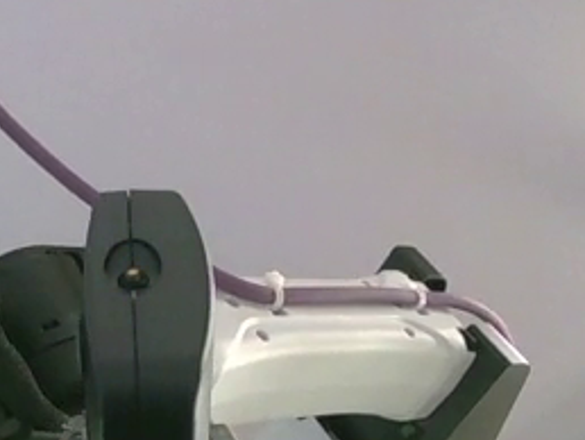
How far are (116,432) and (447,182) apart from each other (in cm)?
83.8

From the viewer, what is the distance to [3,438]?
0.27 m

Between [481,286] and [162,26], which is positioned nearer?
[162,26]

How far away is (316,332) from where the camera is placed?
376 mm

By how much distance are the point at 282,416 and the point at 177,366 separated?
31.2cm

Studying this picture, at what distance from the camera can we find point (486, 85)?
91.7 centimetres

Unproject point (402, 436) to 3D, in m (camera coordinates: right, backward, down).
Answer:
(0.055, -0.457, 0.111)

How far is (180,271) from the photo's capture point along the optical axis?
0.315 ft

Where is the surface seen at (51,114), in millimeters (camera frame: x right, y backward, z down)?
(-221, -800, -97)

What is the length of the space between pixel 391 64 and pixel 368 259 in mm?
189

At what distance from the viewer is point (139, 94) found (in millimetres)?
823

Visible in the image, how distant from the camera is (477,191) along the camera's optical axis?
91.4cm

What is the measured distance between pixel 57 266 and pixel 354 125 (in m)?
0.59

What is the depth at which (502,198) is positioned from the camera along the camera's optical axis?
3.023 ft

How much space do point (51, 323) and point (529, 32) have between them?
74.4 centimetres

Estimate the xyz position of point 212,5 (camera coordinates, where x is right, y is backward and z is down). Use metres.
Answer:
(-0.077, -0.843, -0.198)

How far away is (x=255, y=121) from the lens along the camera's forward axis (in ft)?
2.80

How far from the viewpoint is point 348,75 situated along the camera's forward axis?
2.881 ft

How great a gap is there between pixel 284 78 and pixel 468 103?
0.19 meters
